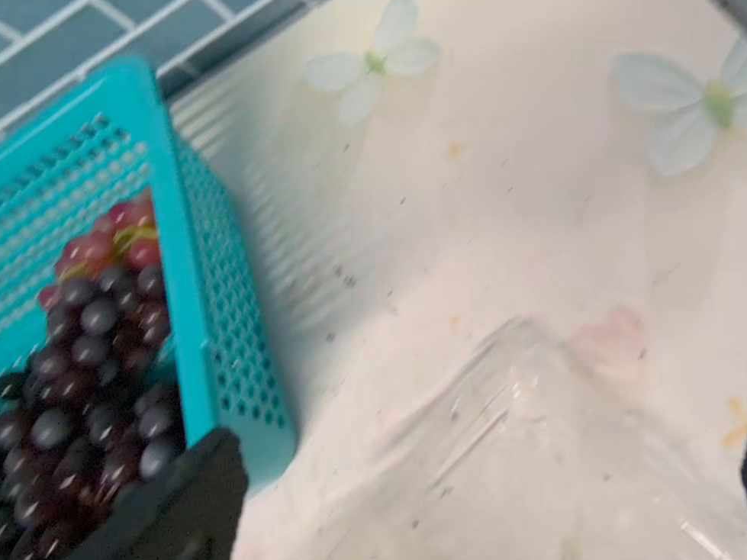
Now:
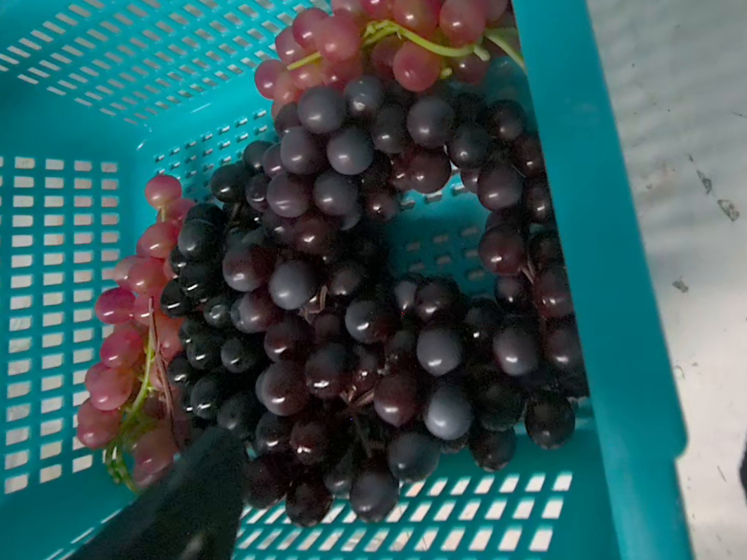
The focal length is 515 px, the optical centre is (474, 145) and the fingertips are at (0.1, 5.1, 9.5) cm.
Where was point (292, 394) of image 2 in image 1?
[45, 505]
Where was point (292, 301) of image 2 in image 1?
[50, 439]
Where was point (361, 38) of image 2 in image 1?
[111, 243]
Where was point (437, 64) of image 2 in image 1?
[156, 243]
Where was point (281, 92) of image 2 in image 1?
[54, 299]
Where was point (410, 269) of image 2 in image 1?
[147, 388]
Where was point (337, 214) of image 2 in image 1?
[92, 366]
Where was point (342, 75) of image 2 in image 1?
[96, 268]
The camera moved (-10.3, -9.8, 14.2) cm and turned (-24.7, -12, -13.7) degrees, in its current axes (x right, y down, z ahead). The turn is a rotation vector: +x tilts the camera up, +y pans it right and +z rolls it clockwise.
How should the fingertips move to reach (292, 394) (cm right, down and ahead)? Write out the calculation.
In image 1: (45, 505)
Lens distortion: small
Without the rotation = (45, 505) rotated by (24.7, 12, 13.7) degrees = (212, 146)
Disparity in y = 146 − 394 = -248 px
Pixels from centre = 146 − 145 = 1 px
Depth = (focal length × move down − pixels from centre × move ahead) / disparity = (515 × (-9.8) − 1 × 14.2) / (-248) = (-5047 − 14.2) / (-248) = -5061.2 / (-248) = 20.4 cm
Right of the camera ≈ -7.2 cm
Down from the camera ≈ 9.2 cm
Offset = (right, down, depth) − fingertips = (-7.2, 9.2, 20.4) − (0.1, 5.1, 9.5) = (-7.3, 4.1, 10.9) cm
Between the fingers? no
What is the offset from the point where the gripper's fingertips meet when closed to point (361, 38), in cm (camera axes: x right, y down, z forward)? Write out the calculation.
In image 1: (111, 243)
Lens distortion: small
Without the rotation = (111, 243) rotated by (24.7, 12, 13.7) degrees = (256, -51)
Disparity in x = 256 − 361 = -105 px
Pixels from centre = 256 − 474 = -218 px
Depth = (focal length × move right − pixels from centre × move ahead) / disparity = (515 × (-10.3) − (-218) × 14.2) / (-105) = (-5304.5 − (-3095.6)) / (-105) = -2208.9 / (-105) = 21.0 cm
Right of the camera ≈ -4.6 cm
Down from the camera ≈ -4.1 cm
Offset = (right, down, depth) − fingertips = (-4.6, -4.1, 21.0) − (0.1, 5.1, 9.5) = (-4.7, -9.2, 11.5) cm
Between the fingers? no
